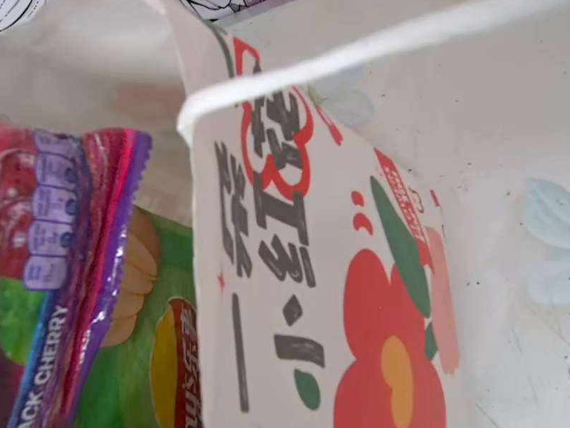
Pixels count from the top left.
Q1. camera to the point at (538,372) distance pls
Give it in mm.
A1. 327 mm

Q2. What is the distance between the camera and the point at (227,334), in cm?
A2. 9.8 cm

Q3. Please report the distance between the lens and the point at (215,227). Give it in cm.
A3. 10.5 cm

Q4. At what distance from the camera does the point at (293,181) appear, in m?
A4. 0.152 m

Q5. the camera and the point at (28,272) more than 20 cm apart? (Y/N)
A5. N

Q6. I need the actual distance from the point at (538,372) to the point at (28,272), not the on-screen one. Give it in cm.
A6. 32.2 cm

